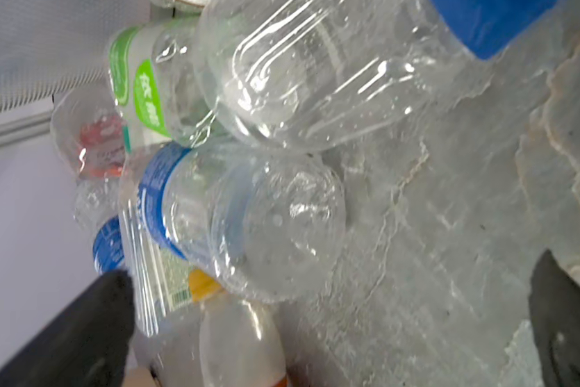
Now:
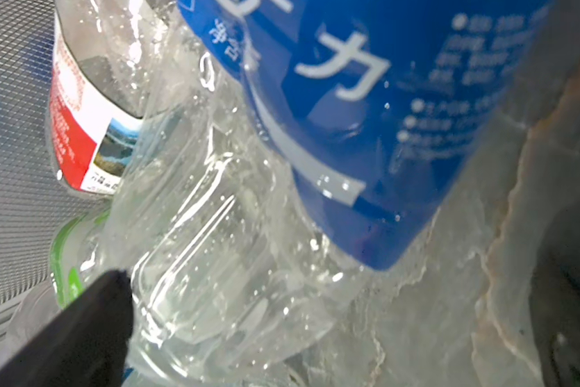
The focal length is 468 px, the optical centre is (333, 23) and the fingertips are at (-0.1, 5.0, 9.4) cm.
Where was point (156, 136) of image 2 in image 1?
out of view
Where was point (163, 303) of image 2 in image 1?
[259, 80]
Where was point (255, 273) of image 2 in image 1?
[352, 60]
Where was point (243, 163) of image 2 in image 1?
out of view
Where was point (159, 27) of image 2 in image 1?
out of view
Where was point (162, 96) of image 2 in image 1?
out of view
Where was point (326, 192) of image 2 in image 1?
out of view
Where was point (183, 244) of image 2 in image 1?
[285, 32]
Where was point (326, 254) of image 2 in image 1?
[434, 43]
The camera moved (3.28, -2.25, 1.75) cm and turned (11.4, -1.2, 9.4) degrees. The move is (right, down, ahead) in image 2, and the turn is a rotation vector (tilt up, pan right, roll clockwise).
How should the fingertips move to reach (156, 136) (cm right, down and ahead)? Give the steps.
Match in image 1: out of view, so can't triangulate
Estimated depth ≈ 14.3 cm
Right of the camera ≈ -5.4 cm
Down from the camera ≈ 3.2 cm
Offset = (right, down, depth) − fingertips = (-5.4, 3.2, 14.3) − (-0.1, 5.0, 9.4) = (-5.3, -1.8, 4.9) cm
Between the fingers? no
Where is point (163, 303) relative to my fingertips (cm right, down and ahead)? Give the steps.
Match in image 1: (259, 80)
Lens distortion: small
Corrected for the turn = (259, 80) rotated by (-11.4, 1.2, -9.4) degrees = (284, 189)
Parallax in x = 284 − 163 = 121 px
Pixels from centre = 284 − 333 = -49 px
Depth = (focal length × move right − pixels from centre × move ahead) ÷ parallax = (468 × 3.28 − (-49) × 1.75) ÷ 121 = (1535.04 − (-85.75)) ÷ 121 = 1620.79 ÷ 121 = 13.4 cm
Right of the camera ≈ -4.9 cm
Down from the camera ≈ 7.5 cm
Offset = (right, down, depth) − fingertips = (-4.9, 7.5, 13.4) − (-0.1, 5.0, 9.4) = (-4.8, 2.5, 4.0) cm
Between the fingers? no
